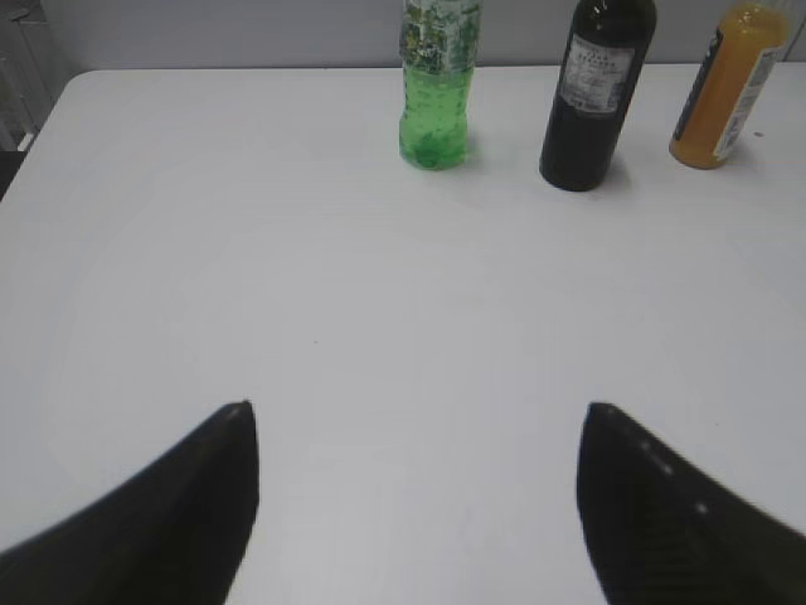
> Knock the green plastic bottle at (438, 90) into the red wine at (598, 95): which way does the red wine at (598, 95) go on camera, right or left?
Right.
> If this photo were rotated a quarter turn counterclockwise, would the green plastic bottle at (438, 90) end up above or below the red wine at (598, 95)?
Below.
